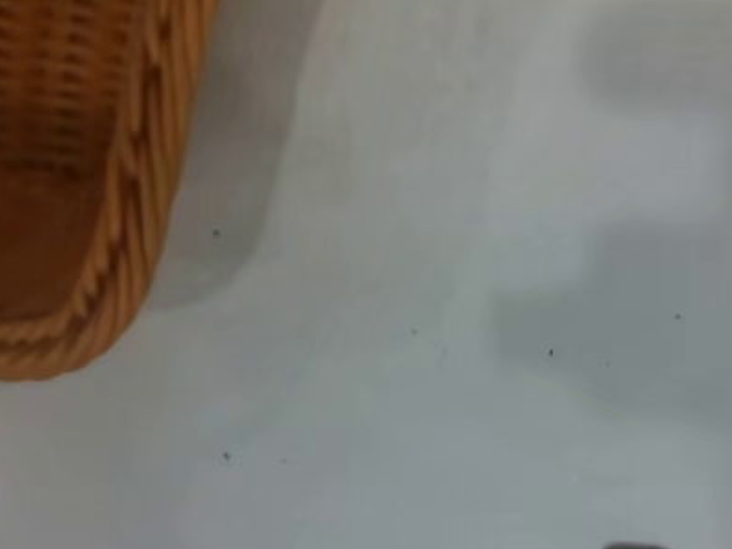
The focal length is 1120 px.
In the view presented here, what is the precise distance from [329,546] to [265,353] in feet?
0.218

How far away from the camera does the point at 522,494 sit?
0.347m

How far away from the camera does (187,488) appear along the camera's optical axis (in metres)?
0.365

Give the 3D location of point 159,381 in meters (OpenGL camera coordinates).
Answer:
(-0.066, -0.034, -0.361)

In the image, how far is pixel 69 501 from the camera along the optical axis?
0.372m

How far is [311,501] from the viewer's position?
0.358 meters

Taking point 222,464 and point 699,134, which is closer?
point 699,134

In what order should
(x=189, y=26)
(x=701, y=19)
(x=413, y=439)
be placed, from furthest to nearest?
(x=413, y=439)
(x=701, y=19)
(x=189, y=26)

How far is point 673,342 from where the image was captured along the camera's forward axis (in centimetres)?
33.2

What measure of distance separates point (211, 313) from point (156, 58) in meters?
0.117

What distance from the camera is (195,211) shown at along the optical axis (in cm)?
35.0

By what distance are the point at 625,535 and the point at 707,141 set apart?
122 mm

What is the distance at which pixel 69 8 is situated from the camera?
33.3 centimetres

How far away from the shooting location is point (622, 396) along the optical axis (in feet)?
1.107

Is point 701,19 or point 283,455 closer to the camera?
point 701,19

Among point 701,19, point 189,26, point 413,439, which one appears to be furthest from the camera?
point 413,439

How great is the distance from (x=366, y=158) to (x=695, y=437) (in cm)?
13.0

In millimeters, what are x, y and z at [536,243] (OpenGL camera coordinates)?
(51, 9, -335)

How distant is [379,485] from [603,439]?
72 mm

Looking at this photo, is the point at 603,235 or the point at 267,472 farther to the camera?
the point at 267,472

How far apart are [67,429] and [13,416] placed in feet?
0.060

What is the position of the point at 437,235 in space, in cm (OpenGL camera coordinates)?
(2.1, 1.2, -33.9)

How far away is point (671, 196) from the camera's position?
12.86 inches
